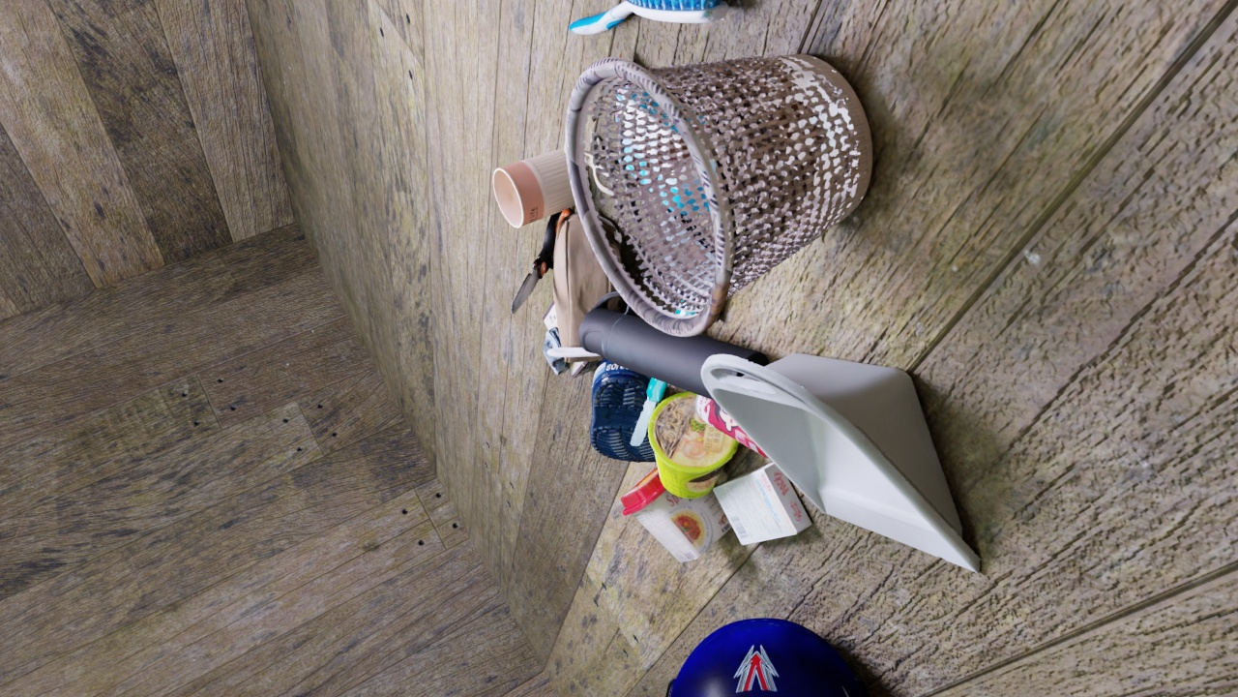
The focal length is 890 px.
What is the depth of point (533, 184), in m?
1.167
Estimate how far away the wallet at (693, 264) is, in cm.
102.5
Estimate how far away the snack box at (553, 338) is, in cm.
137.0
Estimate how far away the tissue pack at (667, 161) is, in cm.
92.2
